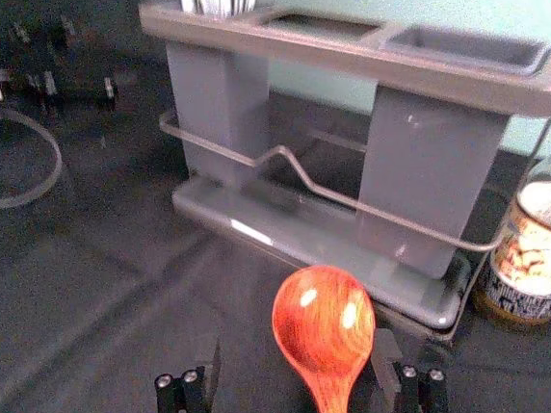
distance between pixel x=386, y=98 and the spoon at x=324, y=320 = 12.8 cm
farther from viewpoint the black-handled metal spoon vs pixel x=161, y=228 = Not in this picture
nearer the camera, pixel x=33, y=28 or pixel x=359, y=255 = Pixel x=359, y=255
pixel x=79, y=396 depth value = 20.7 cm
